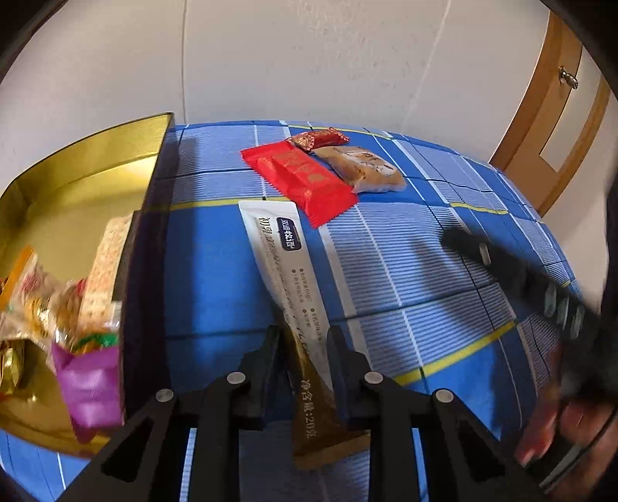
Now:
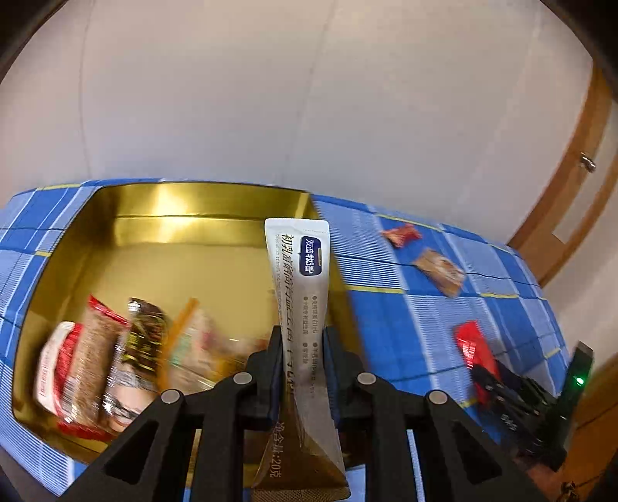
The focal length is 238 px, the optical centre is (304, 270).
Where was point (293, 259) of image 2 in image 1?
moved
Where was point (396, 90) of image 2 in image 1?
out of view
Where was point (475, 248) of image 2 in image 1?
[440, 157]
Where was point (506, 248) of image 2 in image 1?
[486, 164]
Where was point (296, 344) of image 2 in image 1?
moved
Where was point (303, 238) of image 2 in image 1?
moved
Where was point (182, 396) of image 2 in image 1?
on the gripper
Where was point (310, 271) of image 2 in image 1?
moved
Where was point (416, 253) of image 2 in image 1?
hidden
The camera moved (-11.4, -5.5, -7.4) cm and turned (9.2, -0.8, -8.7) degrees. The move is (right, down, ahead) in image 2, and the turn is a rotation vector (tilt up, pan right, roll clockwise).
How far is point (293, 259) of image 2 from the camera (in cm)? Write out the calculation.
Match in image 1: it moved, so can't triangulate
Depth ≈ 10.2 cm
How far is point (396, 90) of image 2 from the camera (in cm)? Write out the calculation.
Match in image 1: out of view, so can't triangulate
Depth ≈ 27.4 cm
